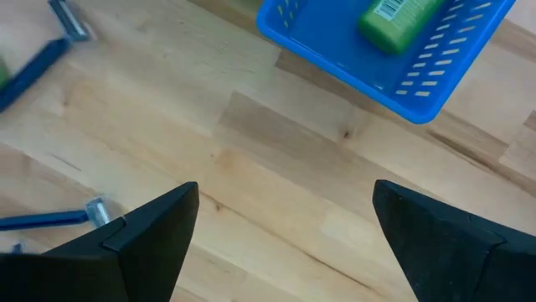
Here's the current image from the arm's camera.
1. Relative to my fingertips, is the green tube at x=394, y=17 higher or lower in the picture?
higher
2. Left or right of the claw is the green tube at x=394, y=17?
right
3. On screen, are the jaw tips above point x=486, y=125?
no
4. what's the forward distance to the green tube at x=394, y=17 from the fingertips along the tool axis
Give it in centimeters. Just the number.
9.0
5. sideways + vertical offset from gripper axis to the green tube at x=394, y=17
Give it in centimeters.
right 6.8, then up 7.4
